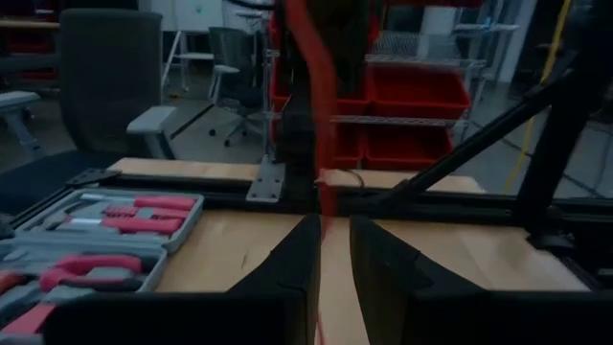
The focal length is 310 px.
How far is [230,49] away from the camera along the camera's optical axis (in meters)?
2.941

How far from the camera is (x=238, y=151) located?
9.098ft

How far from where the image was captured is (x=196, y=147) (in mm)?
2846

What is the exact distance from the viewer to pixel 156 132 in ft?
3.162

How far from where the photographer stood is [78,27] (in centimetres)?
118.5

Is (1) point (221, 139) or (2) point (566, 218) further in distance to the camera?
(1) point (221, 139)

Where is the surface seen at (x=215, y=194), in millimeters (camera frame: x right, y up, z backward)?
(-152, -31, -509)

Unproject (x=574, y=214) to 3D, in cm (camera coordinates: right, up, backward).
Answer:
(42.9, -6.3, -49.5)

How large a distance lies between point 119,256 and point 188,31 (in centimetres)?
452.0

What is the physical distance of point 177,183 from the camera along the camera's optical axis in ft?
1.745

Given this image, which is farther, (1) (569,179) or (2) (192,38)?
(2) (192,38)

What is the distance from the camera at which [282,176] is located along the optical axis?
0.549 metres

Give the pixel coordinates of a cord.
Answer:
(322,80)

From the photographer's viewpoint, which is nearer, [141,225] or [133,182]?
[141,225]

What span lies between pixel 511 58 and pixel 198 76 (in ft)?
15.396

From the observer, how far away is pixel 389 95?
71.28 inches

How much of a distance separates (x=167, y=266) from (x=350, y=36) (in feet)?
1.066

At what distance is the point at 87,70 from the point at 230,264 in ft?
4.184
